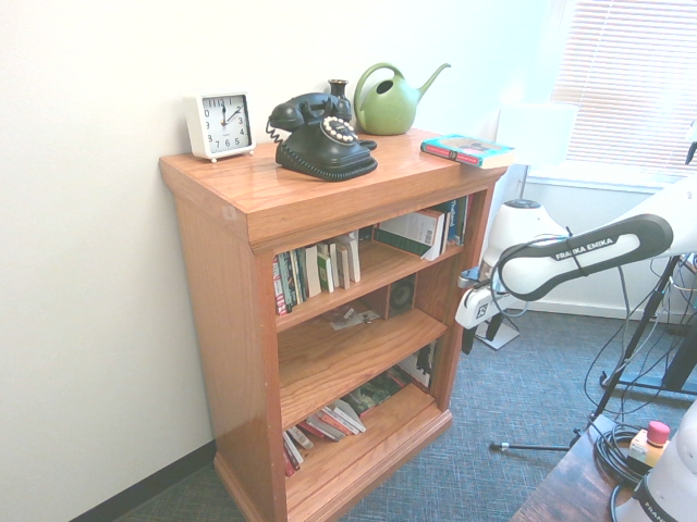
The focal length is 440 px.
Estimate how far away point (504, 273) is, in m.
0.741
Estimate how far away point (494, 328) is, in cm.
99.1
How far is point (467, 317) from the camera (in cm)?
86.2
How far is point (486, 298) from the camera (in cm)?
86.5
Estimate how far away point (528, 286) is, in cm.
71.6
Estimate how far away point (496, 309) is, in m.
0.920
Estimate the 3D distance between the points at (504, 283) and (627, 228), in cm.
20.0
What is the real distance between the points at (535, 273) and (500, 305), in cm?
23.2
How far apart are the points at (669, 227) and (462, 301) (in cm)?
36.7
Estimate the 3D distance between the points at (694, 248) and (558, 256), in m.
0.169
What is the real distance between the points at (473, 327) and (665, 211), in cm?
41.0
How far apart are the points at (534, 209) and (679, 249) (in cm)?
23.6
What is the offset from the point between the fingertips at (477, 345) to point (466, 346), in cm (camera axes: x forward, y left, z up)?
-4.1, 3.6, 0.6
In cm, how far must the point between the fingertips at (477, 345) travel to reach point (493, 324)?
5.9
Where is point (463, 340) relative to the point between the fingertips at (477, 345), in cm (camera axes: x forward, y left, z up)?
-4.0, 4.2, 1.7
